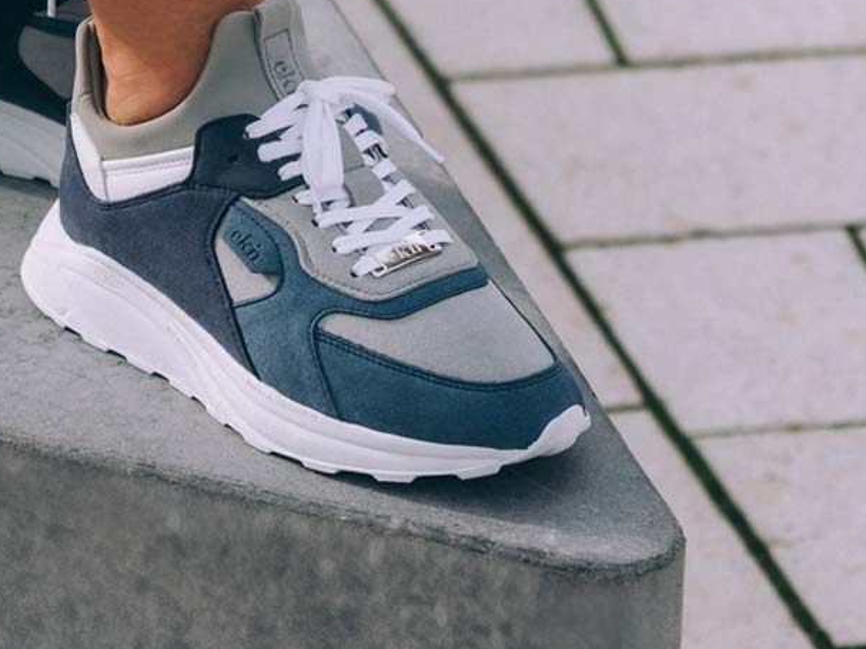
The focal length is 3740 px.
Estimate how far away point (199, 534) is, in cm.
146.9
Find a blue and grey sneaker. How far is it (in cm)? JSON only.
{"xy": [294, 271], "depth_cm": 146.3}
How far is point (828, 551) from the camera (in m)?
1.74
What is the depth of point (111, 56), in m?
1.51
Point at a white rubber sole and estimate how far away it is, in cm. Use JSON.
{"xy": [230, 384], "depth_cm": 147.7}
